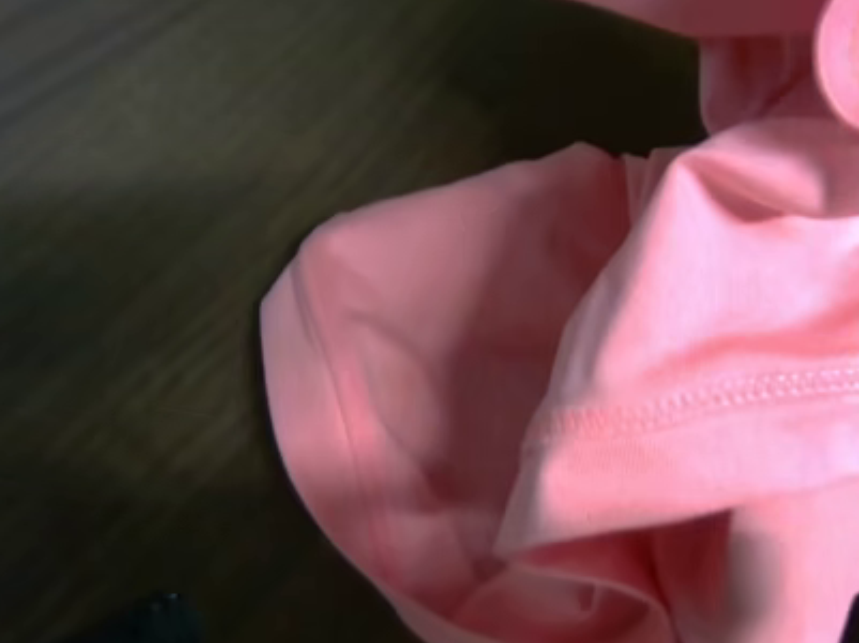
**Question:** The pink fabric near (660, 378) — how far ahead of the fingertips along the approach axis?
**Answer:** Approximately 3.6 cm

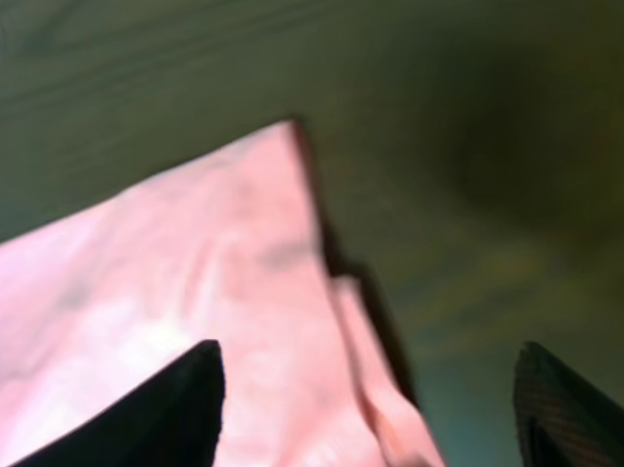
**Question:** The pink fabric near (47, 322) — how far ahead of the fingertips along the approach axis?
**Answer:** Approximately 14.4 cm

